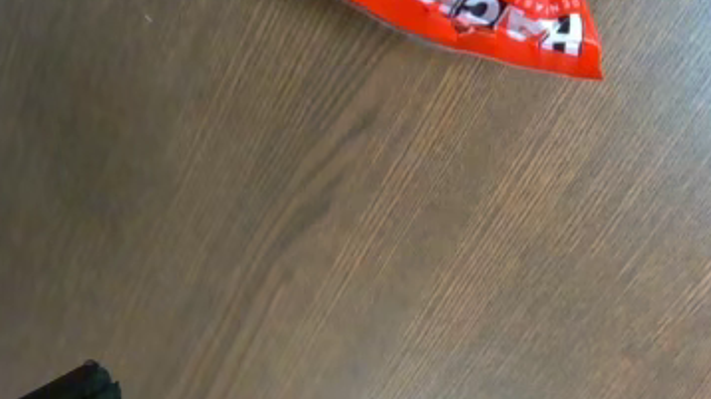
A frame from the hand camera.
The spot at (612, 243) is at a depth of 30.8 centimetres.
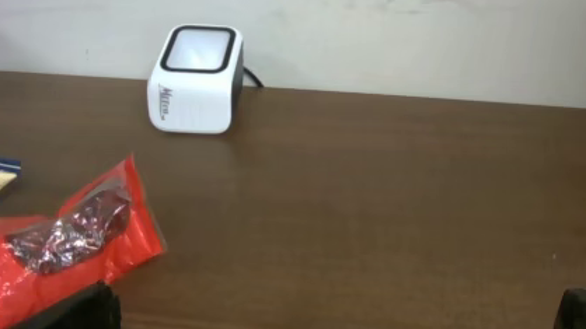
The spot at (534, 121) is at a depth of 55.9 centimetres.
